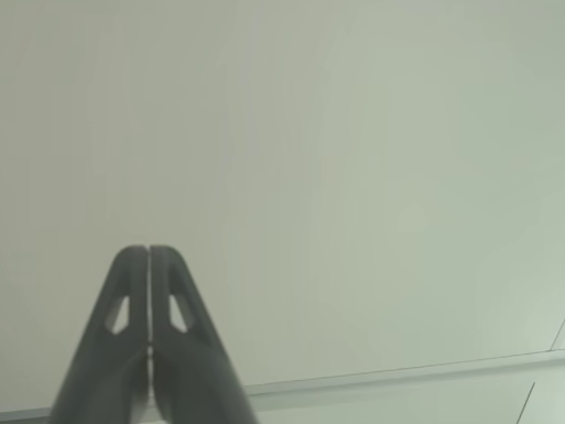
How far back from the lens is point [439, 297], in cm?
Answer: roughly 93 cm
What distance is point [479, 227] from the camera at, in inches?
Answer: roughly 34 in
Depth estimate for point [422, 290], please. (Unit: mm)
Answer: roughly 911 mm
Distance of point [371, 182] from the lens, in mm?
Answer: roughly 773 mm
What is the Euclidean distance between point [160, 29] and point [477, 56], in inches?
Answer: roughly 15 in
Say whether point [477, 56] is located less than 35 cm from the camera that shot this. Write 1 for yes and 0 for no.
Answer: 0
